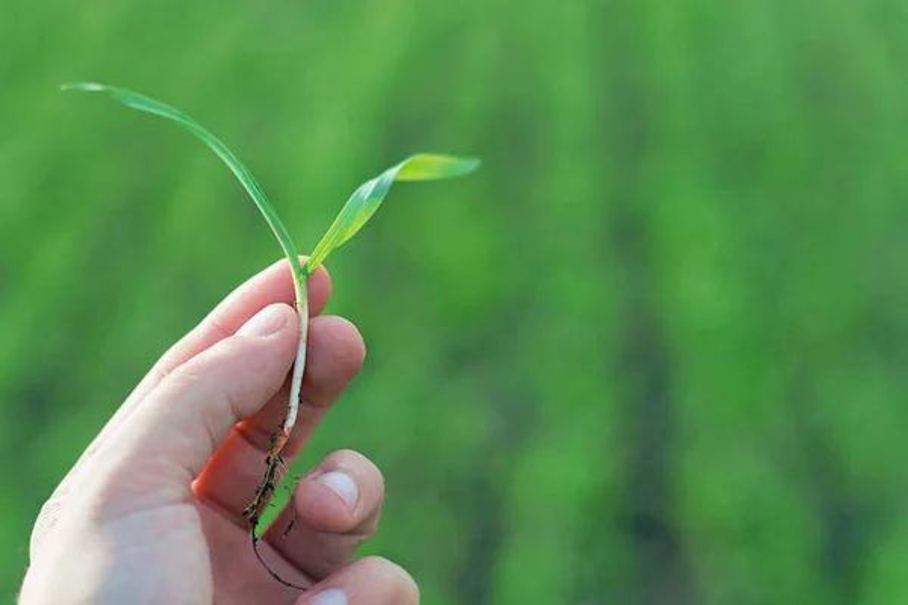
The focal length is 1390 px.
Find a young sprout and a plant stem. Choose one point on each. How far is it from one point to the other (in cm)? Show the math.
Young sprout: pixel (321, 250), depth: about 35.2 cm
Plant stem: pixel (297, 368), depth: about 34.3 cm
Difference across the image: about 3.0 cm
Depth difference = 35.2 - 34.3 = 0.9 cm
Distance = sqrt(difference across the image^2 + depth difference^2) = sqrt(3.0^2 + 0.9^2) = 3.1 cm
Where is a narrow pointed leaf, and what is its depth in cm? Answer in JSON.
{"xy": [212, 142], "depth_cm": 33.7}
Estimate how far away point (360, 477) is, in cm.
34.8
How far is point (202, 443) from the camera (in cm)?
31.0
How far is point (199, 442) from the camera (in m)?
0.309
